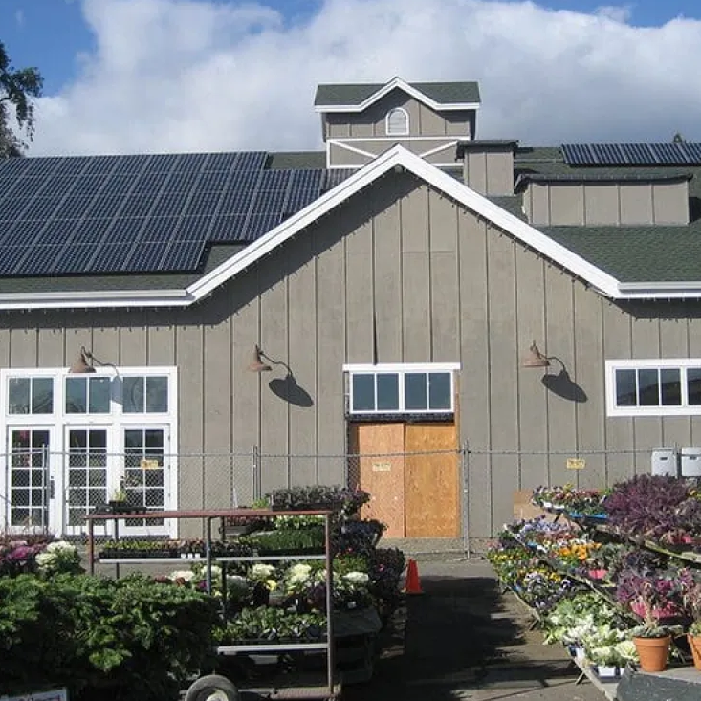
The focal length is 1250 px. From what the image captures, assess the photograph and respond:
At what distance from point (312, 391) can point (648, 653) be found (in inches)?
559

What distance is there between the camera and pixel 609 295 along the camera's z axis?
71.7 feet

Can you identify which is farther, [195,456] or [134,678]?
[195,456]

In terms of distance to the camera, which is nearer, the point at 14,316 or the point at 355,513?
the point at 355,513

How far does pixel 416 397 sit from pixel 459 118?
1238cm

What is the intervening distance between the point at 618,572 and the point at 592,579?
79cm

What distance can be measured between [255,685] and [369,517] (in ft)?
38.6

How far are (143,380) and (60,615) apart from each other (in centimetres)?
1556

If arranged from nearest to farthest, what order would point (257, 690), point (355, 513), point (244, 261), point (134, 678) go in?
point (134, 678), point (257, 690), point (355, 513), point (244, 261)

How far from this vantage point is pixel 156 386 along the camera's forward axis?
73.6 ft

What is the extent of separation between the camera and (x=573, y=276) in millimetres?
22158

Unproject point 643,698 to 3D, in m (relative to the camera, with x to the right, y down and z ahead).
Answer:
(1.82, 2.17, 7.76)

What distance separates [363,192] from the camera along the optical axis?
2236 centimetres

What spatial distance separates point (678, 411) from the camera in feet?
71.6

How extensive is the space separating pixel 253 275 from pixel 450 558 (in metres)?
6.13

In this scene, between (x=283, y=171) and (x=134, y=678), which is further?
(x=283, y=171)

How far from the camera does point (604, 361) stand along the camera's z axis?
22.1 metres

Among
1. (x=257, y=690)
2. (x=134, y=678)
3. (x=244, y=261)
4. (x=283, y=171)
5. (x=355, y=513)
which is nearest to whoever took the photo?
(x=134, y=678)

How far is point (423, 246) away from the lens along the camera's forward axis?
22.3 meters

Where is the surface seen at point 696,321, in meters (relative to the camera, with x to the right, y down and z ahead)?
(6.11, -0.51, 21.95)

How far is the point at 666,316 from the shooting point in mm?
22006

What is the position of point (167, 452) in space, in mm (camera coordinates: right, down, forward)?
(-3243, 1817, 22262)

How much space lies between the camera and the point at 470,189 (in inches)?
867
